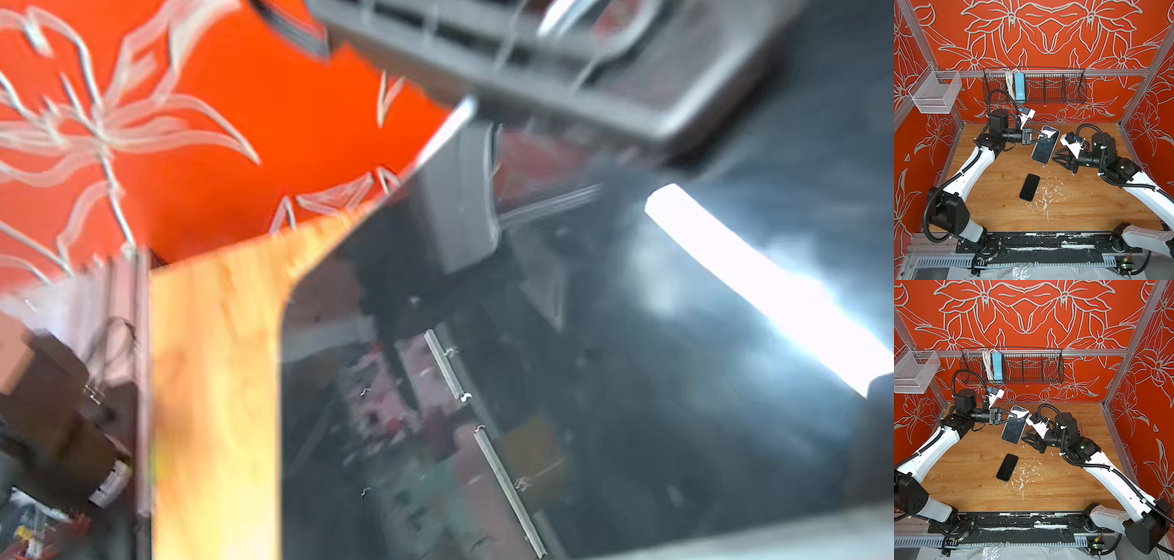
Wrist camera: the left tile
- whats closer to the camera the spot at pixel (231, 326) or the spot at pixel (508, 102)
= spot at pixel (508, 102)
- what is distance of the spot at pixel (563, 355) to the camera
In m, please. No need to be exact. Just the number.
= 0.07
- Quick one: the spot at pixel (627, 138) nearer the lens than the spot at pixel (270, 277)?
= Yes.
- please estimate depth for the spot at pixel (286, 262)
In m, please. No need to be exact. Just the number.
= 0.64
